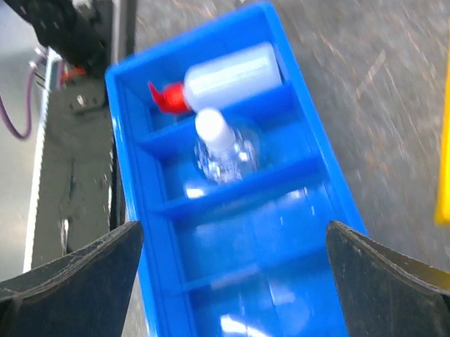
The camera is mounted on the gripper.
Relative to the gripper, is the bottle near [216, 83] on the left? yes
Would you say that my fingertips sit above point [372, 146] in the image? no
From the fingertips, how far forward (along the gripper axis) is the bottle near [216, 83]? roughly 23.8 cm
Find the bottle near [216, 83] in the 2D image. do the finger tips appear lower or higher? lower
